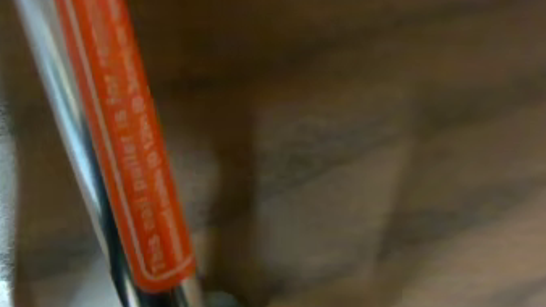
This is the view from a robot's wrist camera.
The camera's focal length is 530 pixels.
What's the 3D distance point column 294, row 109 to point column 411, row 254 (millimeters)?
37 millimeters.
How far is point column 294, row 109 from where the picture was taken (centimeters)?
8.1 centimeters.
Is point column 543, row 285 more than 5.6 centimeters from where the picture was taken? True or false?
True.
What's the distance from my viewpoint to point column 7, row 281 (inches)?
3.4 inches.
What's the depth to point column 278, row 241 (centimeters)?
9.2 centimeters.
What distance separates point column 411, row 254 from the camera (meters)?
0.099 meters.
